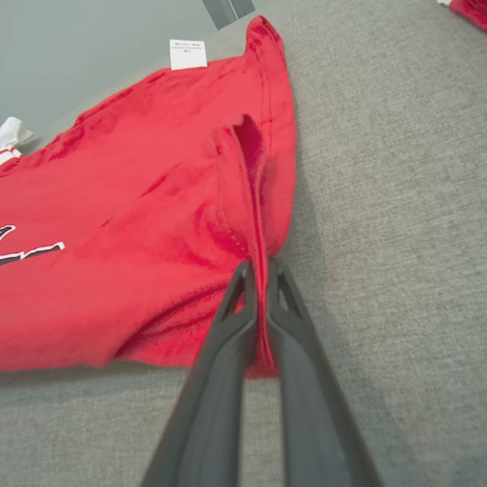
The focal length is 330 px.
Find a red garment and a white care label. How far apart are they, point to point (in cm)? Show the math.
Red garment: at (78, 258), depth ≈ 18.2 cm
White care label: at (187, 49), depth ≈ 25.4 cm
Difference in the image plane ≈ 16.2 cm
Depth difference = 25.4 - 18.2 = 7.2 cm
Distance = sqrt(difference in the image plane^2 + depth difference^2) = sqrt(16.2^2 + 7.2^2) = 17.7 cm
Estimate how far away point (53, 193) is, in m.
0.237
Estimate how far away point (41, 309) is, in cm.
15.9
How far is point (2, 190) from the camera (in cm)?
27.7
